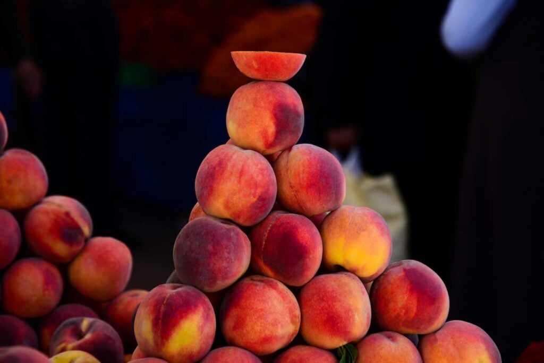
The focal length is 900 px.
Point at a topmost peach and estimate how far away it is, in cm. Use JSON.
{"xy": [268, 64], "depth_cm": 85.2}
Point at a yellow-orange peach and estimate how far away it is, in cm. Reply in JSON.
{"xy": [259, 315], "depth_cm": 79.1}
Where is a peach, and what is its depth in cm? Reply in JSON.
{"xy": [236, 184], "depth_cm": 81.6}
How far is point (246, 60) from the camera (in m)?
0.857
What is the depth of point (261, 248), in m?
0.828
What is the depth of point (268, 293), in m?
0.802
